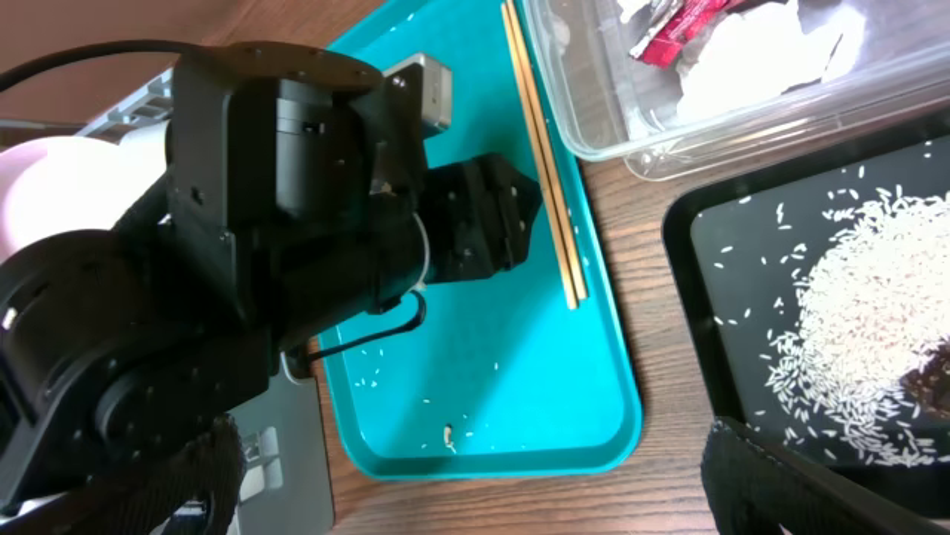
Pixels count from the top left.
**Question:** how far is the wooden chopstick located at (561, 222) away from the gripper tips
**Answer:** roughly 27.8 centimeters

